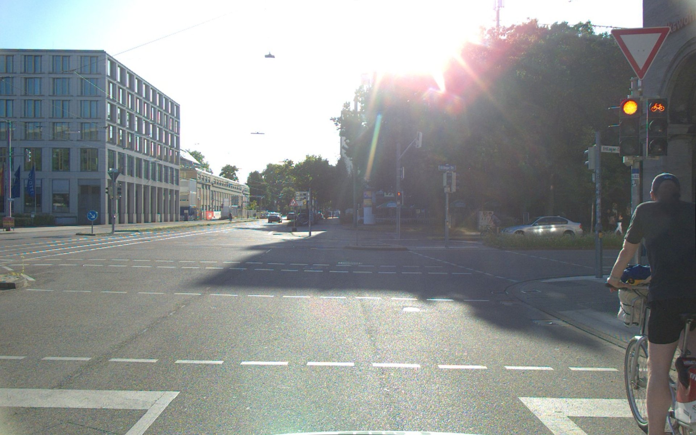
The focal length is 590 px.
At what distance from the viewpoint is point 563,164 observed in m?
43.3

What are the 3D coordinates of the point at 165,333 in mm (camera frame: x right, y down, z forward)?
(-2448, 1486, 7633)

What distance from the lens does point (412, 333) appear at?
313 inches

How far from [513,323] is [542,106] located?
3677 centimetres

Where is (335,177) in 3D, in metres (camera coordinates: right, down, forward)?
(-2.46, -4.65, 77.16)

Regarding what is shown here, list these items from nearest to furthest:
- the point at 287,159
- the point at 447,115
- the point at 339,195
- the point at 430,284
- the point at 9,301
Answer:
the point at 9,301
the point at 430,284
the point at 447,115
the point at 339,195
the point at 287,159

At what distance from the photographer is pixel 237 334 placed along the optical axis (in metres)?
7.62

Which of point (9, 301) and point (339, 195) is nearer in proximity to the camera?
point (9, 301)

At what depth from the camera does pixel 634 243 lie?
3.98 metres

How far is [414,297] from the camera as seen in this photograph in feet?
37.9

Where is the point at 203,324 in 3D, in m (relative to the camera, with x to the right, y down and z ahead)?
(-2.12, 1.49, 8.25)

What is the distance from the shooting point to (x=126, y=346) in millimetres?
6825

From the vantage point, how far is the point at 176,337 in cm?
734

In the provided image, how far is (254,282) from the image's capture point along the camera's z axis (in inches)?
533

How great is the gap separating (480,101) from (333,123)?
542 inches

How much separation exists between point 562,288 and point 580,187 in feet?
103

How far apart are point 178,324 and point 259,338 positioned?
157 cm

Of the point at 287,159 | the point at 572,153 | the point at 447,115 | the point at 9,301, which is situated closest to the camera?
the point at 9,301

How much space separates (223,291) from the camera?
11.6m

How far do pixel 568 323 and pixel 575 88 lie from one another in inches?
1526

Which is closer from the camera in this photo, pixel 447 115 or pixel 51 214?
pixel 447 115

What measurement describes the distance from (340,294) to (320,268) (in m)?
5.33

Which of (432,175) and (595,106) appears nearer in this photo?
(432,175)
